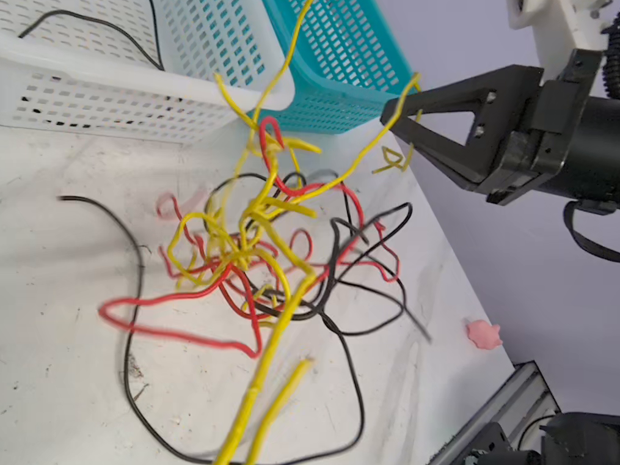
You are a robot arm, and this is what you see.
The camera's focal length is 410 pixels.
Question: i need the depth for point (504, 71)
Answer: Depth: 12.2 inches.

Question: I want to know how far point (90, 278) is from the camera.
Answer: 10.6 inches.

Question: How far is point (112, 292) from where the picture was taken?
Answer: About 10.9 inches from the camera.

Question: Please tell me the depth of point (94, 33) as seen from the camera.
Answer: Maybe 14.4 inches.

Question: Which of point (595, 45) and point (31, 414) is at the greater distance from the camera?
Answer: The more distant is point (595, 45).

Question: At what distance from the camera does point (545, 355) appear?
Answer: The camera is 29.6 inches from point (545, 355).

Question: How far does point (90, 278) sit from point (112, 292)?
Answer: I get 0.7 inches.

